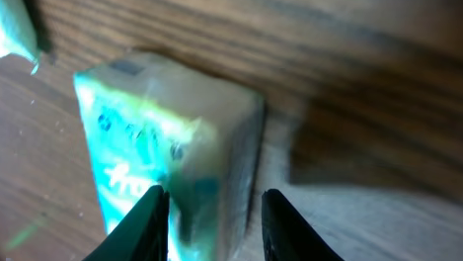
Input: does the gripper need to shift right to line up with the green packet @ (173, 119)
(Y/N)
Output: N
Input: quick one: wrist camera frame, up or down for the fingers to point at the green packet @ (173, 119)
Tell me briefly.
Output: Up in the wrist-cam view.
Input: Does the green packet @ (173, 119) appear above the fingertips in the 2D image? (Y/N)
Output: Y.
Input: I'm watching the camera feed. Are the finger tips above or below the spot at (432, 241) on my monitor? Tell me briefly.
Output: In the picture, the finger tips are above the spot at (432, 241).
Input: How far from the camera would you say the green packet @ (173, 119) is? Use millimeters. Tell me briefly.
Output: Roughly 81 millimetres.
